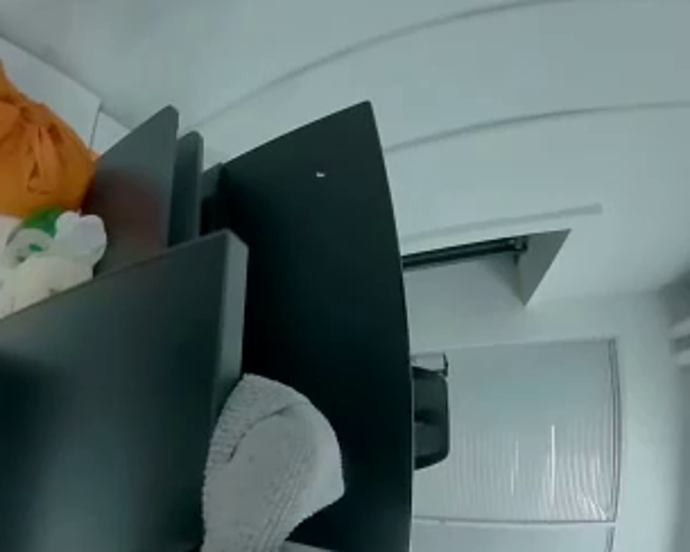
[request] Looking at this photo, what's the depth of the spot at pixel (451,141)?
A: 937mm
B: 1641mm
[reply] A
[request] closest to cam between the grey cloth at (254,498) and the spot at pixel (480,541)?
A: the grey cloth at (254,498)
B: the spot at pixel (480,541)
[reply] A
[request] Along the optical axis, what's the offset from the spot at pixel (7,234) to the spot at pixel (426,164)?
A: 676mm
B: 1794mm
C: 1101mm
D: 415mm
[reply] A
